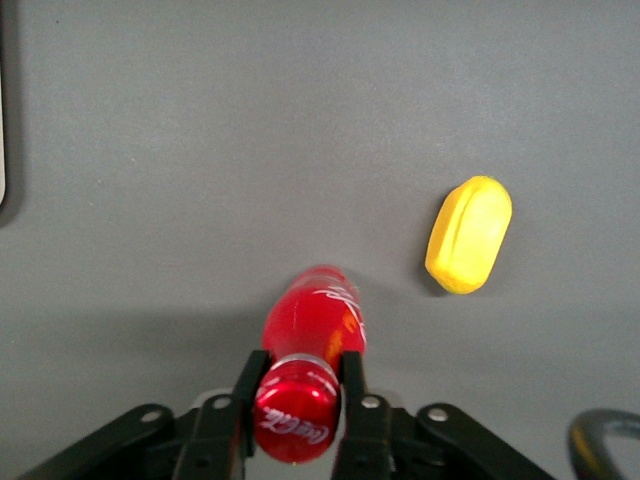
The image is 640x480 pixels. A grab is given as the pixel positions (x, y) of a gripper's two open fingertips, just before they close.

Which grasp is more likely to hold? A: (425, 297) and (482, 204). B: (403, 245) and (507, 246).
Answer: B

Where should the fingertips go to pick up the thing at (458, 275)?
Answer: [[423, 195], [492, 284]]

